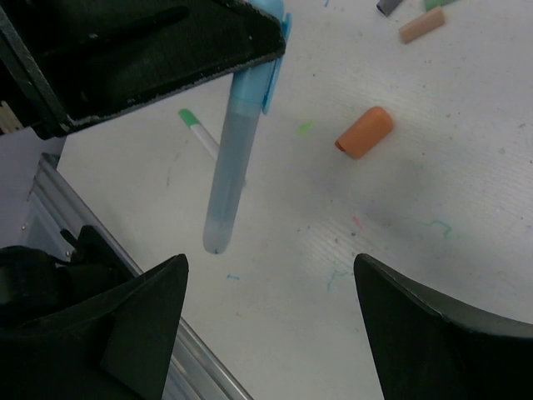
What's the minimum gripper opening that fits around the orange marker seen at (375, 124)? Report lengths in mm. 22
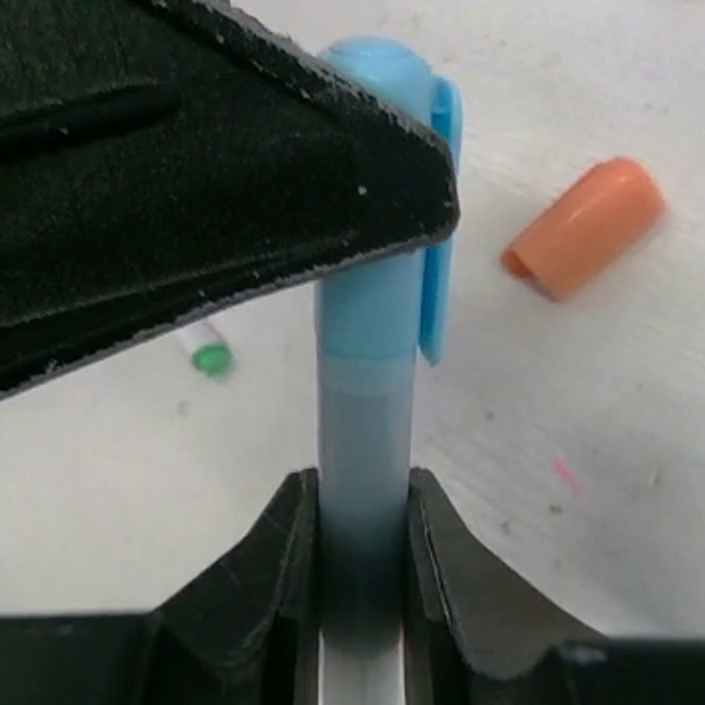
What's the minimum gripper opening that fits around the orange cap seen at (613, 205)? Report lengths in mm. 23
